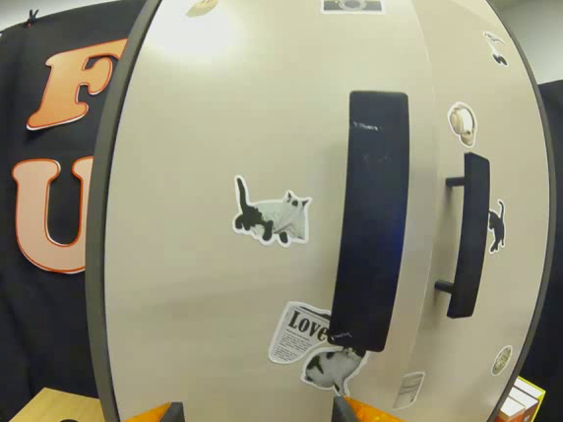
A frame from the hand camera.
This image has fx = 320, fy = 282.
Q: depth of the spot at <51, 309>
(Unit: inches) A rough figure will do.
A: Approximately 24 inches.
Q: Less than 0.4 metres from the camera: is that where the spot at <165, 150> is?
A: Yes.
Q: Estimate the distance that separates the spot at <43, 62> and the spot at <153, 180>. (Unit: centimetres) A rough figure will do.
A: Approximately 87 centimetres.
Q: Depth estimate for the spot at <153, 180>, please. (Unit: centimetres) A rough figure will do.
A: Approximately 25 centimetres.
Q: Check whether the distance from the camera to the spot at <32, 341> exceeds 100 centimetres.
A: No.
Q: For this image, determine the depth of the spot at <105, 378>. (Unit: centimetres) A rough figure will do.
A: Approximately 25 centimetres.
